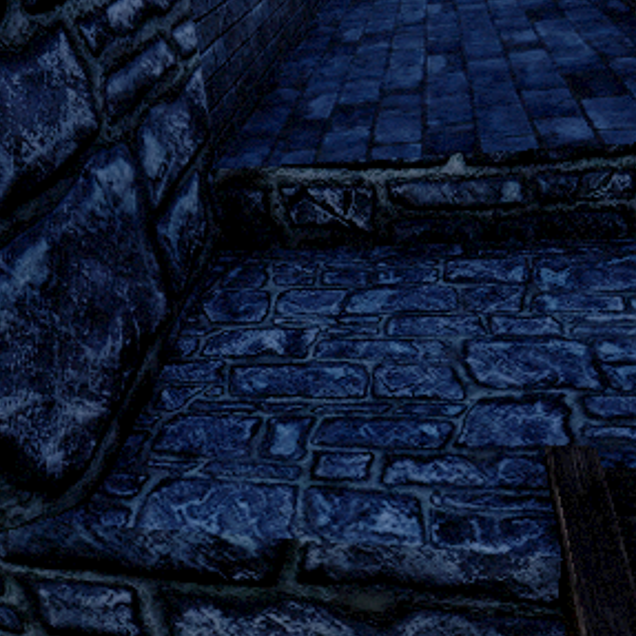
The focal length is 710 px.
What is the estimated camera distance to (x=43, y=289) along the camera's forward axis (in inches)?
79.0

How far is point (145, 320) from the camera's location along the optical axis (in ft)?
9.03

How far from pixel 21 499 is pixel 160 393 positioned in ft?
3.02

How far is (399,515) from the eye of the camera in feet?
7.31

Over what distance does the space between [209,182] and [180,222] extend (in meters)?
0.50

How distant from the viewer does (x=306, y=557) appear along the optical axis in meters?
2.21

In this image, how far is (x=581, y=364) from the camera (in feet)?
9.08

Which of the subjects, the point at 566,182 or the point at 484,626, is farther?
the point at 566,182

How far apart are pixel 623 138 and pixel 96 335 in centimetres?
253

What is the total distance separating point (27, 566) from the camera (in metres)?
2.46

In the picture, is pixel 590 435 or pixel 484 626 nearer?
pixel 484 626

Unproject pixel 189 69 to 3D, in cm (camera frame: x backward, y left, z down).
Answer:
(-329, 62, -117)

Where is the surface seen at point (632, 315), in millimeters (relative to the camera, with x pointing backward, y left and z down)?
(-3004, -1247, -10)

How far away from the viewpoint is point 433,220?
3612mm

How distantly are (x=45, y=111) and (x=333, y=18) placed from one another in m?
5.61

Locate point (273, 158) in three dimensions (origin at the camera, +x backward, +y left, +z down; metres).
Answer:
(-3.69, 0.25, -0.83)

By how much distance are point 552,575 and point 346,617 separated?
0.67 metres

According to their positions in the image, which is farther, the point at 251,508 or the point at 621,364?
the point at 621,364

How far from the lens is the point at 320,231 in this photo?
3719 millimetres

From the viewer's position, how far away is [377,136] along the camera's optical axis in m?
3.84

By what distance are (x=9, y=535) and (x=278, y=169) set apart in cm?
210

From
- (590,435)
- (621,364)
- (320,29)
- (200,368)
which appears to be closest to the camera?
(590,435)

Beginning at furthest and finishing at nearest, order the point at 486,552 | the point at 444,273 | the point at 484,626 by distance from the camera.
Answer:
the point at 444,273
the point at 484,626
the point at 486,552
